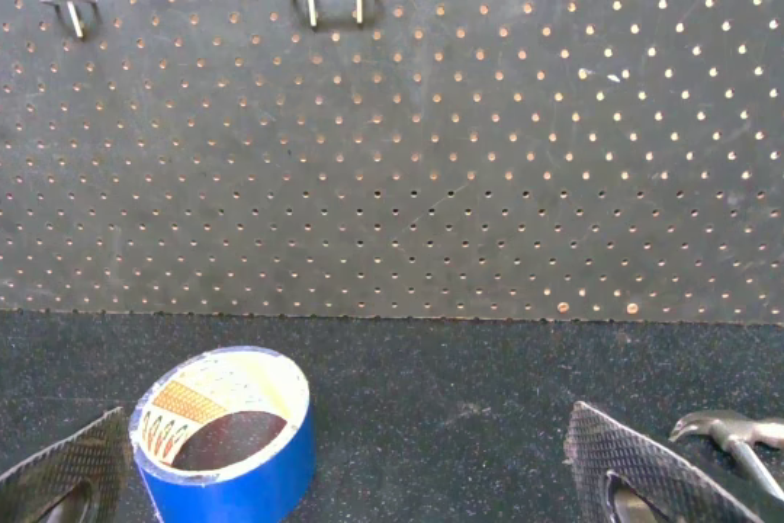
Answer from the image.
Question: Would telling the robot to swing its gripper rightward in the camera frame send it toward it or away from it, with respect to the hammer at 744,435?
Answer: toward it

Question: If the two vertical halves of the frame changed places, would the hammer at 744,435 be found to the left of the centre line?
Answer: yes

